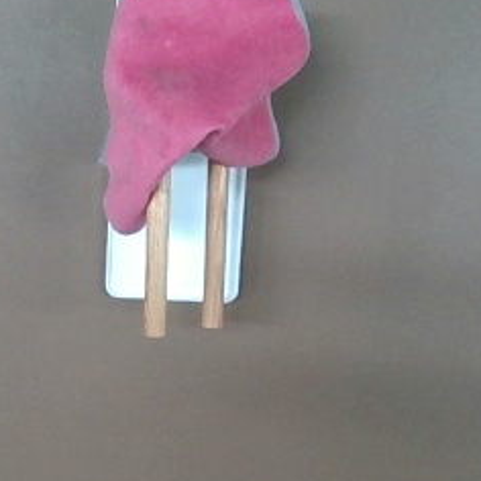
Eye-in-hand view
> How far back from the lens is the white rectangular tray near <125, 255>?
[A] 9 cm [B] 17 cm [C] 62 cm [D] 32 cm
[C] 62 cm
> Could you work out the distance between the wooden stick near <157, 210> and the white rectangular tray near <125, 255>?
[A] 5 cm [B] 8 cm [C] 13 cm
[C] 13 cm
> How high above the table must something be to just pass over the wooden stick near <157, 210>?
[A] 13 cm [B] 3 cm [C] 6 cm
[A] 13 cm
